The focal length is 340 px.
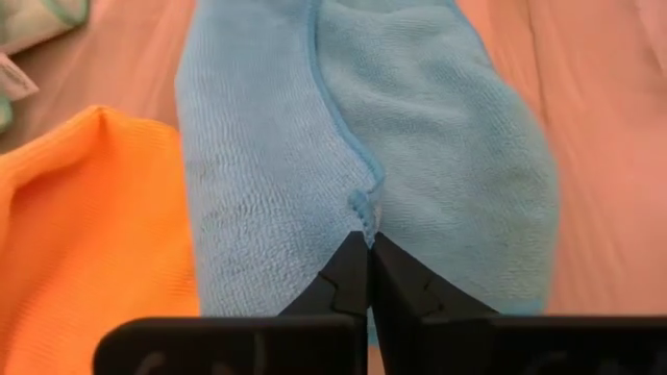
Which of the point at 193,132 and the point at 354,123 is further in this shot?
the point at 354,123

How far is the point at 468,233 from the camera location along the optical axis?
0.150 metres

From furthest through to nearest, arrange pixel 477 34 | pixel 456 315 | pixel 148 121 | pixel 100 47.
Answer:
pixel 100 47 > pixel 477 34 > pixel 148 121 > pixel 456 315

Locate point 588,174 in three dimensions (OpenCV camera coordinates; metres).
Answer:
(0.127, -0.008, 0.168)

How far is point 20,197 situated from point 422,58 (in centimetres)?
21.8

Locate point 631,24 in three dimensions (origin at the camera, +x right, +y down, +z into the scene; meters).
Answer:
(0.185, -0.104, 0.209)

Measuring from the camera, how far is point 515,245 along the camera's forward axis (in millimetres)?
145

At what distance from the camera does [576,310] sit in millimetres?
142

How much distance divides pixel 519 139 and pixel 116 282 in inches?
7.91

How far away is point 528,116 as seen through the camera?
0.171 meters

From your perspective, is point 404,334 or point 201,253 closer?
point 404,334

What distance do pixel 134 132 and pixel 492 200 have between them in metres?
0.180

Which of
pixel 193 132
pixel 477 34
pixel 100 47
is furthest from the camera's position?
pixel 100 47

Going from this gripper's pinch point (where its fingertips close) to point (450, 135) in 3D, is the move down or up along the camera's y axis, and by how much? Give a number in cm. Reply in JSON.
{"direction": "up", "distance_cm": 4.7}

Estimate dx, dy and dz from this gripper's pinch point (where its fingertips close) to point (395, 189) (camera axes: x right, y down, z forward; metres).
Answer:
(0.018, -0.020, 0.051)

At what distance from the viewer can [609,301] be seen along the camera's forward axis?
0.143 metres

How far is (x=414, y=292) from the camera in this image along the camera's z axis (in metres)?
0.067

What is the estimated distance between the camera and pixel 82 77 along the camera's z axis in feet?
0.728

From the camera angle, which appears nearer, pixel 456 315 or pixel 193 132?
pixel 456 315

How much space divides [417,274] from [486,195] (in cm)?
9.8

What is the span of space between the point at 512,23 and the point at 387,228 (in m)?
0.169

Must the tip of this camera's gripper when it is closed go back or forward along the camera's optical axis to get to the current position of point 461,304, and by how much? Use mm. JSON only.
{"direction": "back", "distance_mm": 48}

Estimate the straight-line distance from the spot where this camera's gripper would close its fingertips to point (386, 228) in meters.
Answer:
0.044

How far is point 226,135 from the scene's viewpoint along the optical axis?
0.509 ft

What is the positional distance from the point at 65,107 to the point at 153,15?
9.2 centimetres

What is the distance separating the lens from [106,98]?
21.3 cm

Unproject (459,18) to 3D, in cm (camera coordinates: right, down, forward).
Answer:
(7.8, -10.9, 21.2)
